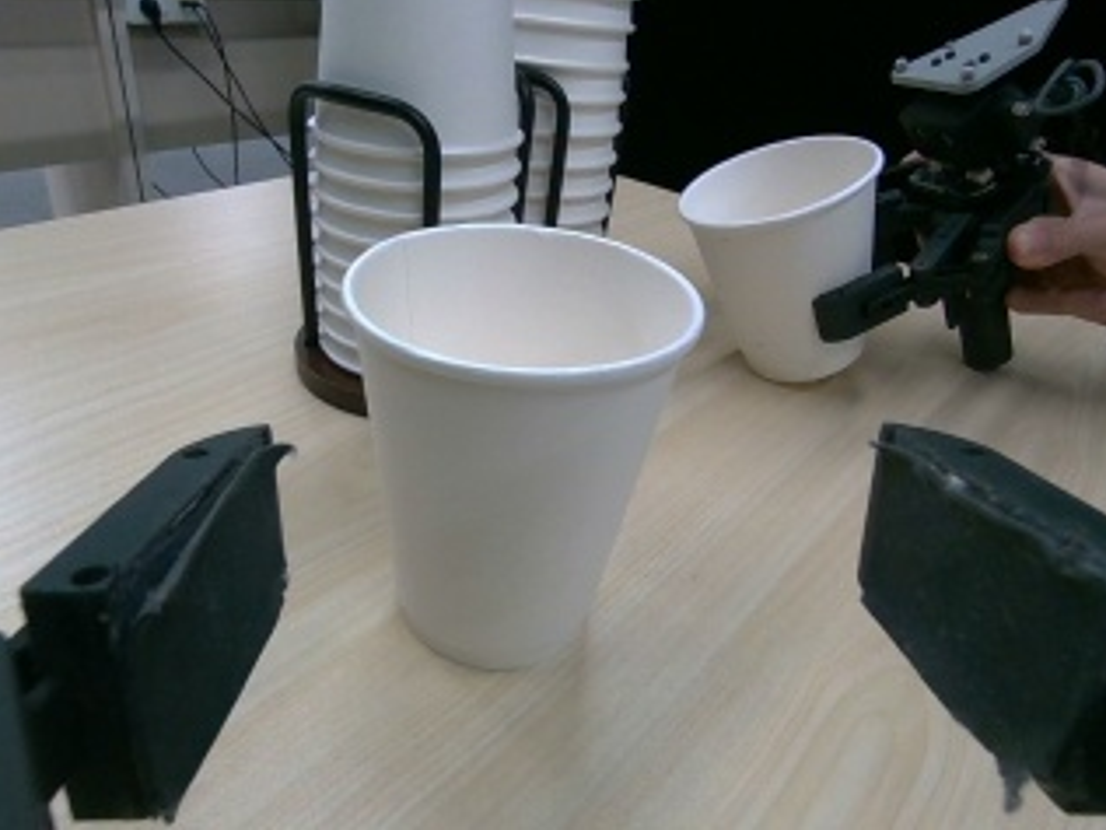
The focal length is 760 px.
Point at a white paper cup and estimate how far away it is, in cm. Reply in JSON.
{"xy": [526, 432], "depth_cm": 16.2}
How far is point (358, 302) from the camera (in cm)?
18.3
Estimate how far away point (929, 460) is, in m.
0.086
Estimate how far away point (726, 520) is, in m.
0.284
